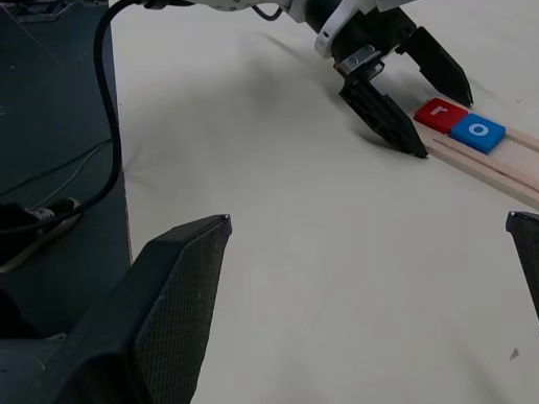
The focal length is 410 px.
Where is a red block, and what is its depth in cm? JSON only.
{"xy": [437, 115], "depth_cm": 31.7}
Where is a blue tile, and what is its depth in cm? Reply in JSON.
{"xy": [482, 134], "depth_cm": 29.9}
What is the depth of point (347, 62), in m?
0.300
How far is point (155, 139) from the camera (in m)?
0.328
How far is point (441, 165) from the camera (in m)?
0.297
